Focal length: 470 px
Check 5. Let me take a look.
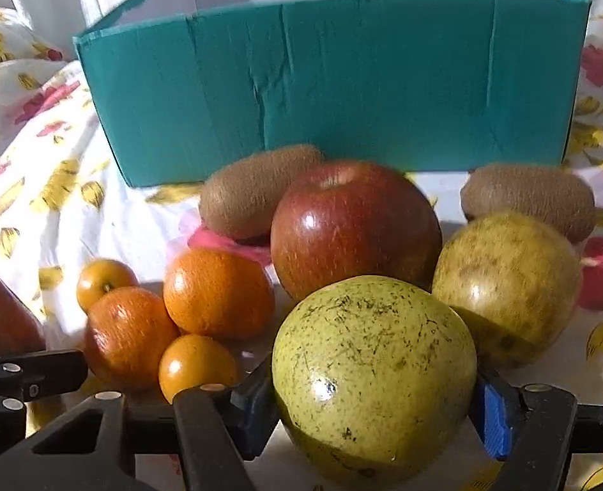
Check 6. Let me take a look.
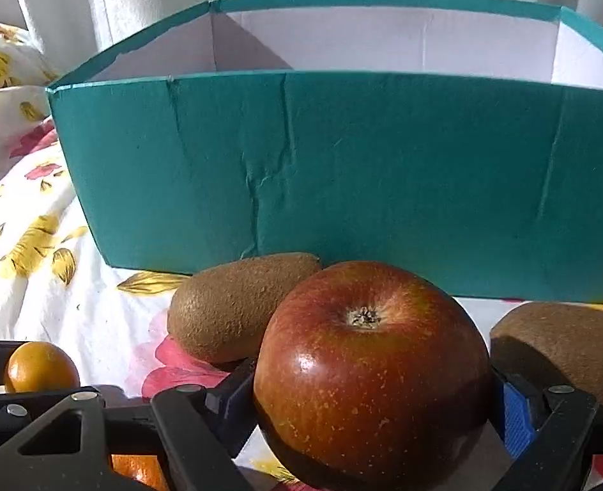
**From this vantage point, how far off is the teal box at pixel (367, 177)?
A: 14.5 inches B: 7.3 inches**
B

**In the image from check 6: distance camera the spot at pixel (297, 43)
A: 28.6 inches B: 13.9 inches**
B

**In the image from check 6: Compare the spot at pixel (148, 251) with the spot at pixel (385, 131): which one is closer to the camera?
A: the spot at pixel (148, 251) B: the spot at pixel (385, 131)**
B

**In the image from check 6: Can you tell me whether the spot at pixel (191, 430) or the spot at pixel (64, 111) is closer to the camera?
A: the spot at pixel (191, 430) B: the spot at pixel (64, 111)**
A

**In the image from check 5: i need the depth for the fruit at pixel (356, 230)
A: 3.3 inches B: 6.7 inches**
B

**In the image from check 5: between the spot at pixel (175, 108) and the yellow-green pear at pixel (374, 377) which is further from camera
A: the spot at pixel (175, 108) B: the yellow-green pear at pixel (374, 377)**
A

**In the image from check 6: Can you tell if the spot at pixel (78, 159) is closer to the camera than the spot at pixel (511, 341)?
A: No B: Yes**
A

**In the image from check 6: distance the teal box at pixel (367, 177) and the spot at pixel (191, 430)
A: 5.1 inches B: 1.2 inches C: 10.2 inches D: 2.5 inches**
A

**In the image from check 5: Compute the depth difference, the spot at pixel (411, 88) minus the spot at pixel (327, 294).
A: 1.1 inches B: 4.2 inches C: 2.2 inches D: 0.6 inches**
B

